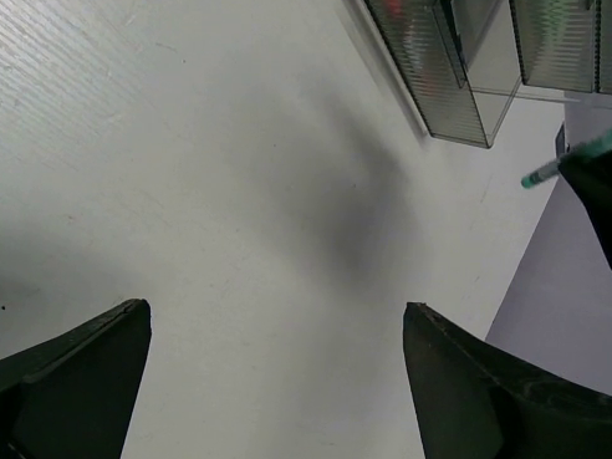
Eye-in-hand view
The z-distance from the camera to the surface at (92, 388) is 4.2 in.
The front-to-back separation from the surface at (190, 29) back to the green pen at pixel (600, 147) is 2.0 in.
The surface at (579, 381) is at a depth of 28.3 in.
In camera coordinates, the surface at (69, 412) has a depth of 3.7 in.
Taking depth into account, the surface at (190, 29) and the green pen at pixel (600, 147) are 8.7 in apart.
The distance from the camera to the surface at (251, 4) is 9.5 in.
